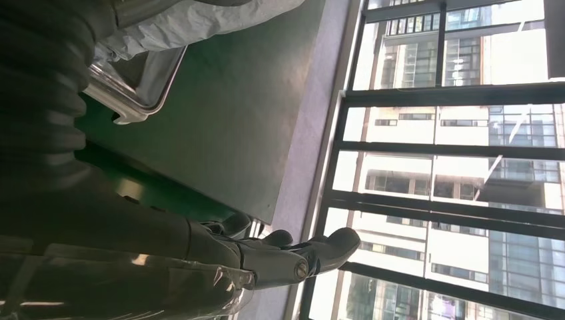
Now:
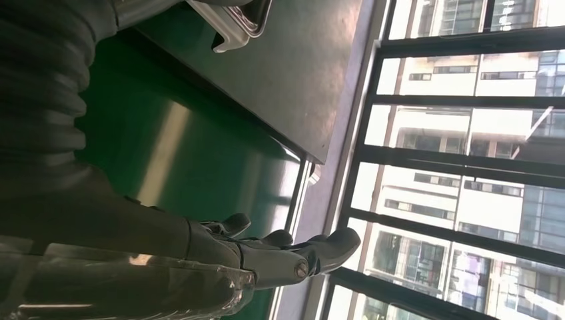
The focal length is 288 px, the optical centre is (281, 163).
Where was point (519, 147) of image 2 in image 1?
[479, 190]
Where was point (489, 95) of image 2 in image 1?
[447, 144]
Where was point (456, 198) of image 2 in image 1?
[425, 242]
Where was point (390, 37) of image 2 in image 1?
[354, 88]
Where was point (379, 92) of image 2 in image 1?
[345, 138]
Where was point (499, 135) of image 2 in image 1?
[461, 177]
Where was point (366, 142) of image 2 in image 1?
[334, 187]
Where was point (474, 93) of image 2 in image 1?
[434, 141]
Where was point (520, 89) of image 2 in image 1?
[474, 136]
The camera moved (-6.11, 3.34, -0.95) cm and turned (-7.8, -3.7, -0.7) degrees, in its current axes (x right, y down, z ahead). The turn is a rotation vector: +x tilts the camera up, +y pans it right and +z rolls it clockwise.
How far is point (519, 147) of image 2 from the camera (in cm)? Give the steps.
Same point in image 1: (479, 190)
Lens distortion: small
With the camera's turn undone = (479, 190) rotated by (7.8, 3.7, 0.7) degrees = (507, 154)
Disparity in x = 507 − 519 = -12 px
Pixels from centre = 507 − 281 = 226 px
Depth = (focal length × move right − pixels from centre × move ahead) / disparity = (288 × (-6.11) − 226 × (-0.95)) / (-12) = (-1759.68 − (-214.7)) / (-12) = -1544.98 / (-12) = 128.7 cm
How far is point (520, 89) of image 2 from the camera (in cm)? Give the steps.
Same point in image 1: (474, 136)
Lens distortion: small
With the camera's turn undone = (474, 136) rotated by (7.8, 3.7, 0.7) degrees = (508, 96)
Disparity in x = 508 − 520 = -12 px
Pixels from centre = 508 − 281 = 227 px
Depth = (focal length × move right − pixels from centre × move ahead) / disparity = (288 × (-6.11) − 227 × (-0.95)) / (-12) = (-1759.68 − (-215.65)) / (-12) = -1544.03 / (-12) = 128.7 cm
